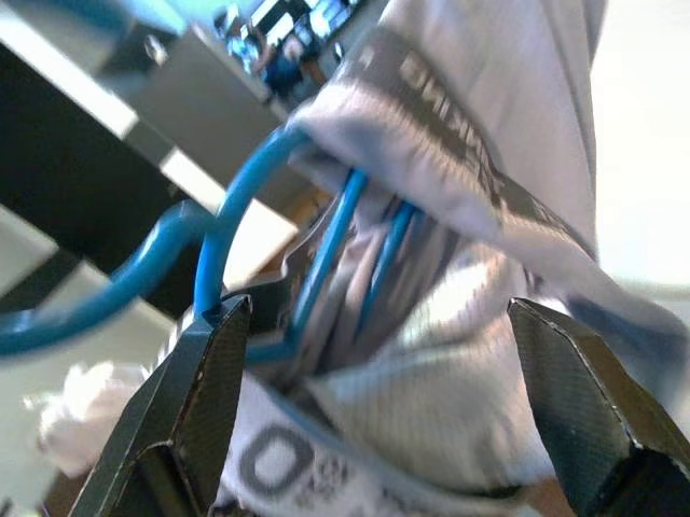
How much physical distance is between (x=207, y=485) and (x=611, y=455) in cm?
7.1

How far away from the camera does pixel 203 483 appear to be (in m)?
0.08

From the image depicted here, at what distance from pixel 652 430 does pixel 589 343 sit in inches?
0.75

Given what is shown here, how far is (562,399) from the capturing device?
8.7cm

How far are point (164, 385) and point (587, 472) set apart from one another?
76mm

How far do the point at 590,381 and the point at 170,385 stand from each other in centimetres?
7.4

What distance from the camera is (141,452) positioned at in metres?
0.07

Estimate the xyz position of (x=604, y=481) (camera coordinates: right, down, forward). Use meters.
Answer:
(0.044, 0.039, 0.073)

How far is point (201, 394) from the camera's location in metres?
0.07

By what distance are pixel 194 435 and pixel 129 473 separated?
1.2 cm

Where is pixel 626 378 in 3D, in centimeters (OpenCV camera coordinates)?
(4.6, 2.1, 7.1)

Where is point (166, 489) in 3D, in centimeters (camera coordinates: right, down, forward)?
(-2.8, 3.8, 6.8)

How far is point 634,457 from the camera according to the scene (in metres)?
0.07

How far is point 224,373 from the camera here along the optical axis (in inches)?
3.38

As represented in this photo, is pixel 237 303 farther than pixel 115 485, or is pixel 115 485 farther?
pixel 237 303

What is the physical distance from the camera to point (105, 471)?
0.07 metres

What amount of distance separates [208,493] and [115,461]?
2.3cm

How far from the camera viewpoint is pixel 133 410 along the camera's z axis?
74 mm

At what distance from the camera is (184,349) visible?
8.3 centimetres
